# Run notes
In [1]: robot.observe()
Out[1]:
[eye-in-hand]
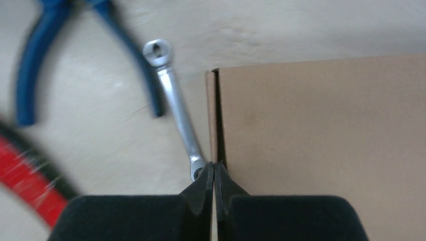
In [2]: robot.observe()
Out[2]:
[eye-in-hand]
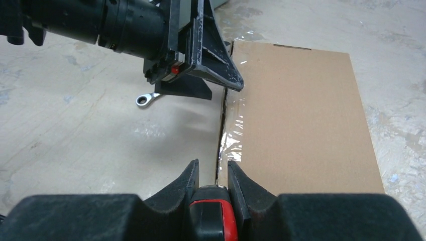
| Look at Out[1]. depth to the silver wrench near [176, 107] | 20 centimeters |
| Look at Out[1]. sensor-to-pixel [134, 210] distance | 3 centimeters |
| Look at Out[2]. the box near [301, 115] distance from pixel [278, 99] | 4 centimeters |
